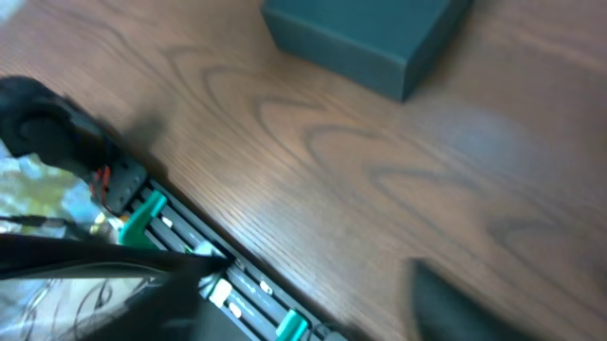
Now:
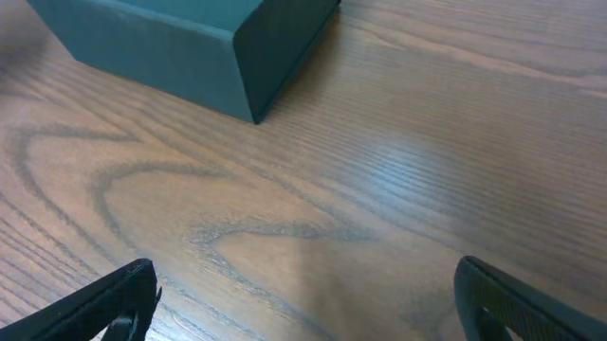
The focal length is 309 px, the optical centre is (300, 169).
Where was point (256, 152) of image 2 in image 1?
[401, 123]
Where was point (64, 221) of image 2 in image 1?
[290, 155]
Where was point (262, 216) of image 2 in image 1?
[404, 164]
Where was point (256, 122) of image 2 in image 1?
[402, 102]
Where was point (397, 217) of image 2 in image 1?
[491, 174]
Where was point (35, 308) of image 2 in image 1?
[286, 198]
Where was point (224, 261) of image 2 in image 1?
[382, 187]
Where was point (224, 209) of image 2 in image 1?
[381, 158]
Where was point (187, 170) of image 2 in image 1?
[357, 131]
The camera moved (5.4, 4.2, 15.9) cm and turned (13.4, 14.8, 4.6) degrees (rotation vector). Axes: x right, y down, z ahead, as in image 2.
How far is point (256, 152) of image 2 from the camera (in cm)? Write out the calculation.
Match in image 1: (401, 123)
Lens distortion: small
Corrected for the turn = (401, 123) rotated by (-13.4, -14.8, -4.6) degrees = (316, 192)
Parallax in x = 316 − 256 = 60 px
Pixels from centre = 316 − 300 = 16 px
Depth = (focal length × move right − pixels from centre × move ahead) / parallax = (309 × 5.4 − 16 × 15.9) / 60 = (1668.6 − 254.4) / 60 = 1414.2 / 60 = 23.6 cm
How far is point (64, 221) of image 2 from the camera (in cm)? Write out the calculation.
Match in image 1: (290, 155)
Lens distortion: small
Corrected for the turn = (290, 155) rotated by (-13.4, -14.8, -4.6) degrees = (208, 234)
Parallax in x = 208 − 64 = 144 px
Pixels from centre = 208 − 300 = -92 px
Depth = (focal length × move right − pixels from centre × move ahead) / parallax = (309 × 5.4 − (-92) × 15.9) / 144 = (1668.6 − (-1462.8)) / 144 = 3131.4 / 144 = 21.7 cm
